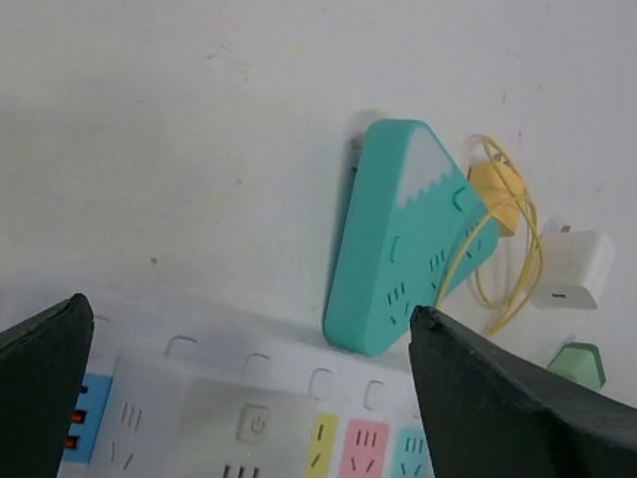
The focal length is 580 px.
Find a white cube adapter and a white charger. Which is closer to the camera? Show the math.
White cube adapter: pixel (201, 456), depth ≈ 18.6 cm
White charger: pixel (574, 269), depth ≈ 43.9 cm
Comparison: 18.6 < 43.9
Answer: white cube adapter
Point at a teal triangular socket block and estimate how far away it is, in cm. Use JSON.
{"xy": [399, 236], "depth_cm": 31.8}
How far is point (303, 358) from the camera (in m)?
0.289
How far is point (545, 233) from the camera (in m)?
0.488
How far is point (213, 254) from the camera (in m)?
0.295
